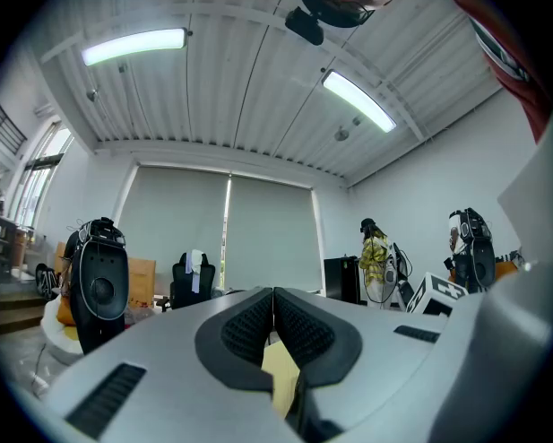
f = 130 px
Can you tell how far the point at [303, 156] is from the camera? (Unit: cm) 269
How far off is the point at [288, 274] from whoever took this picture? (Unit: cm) 242
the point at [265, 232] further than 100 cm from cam yes
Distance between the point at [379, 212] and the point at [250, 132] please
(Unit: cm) 323
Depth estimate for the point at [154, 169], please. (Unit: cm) 196
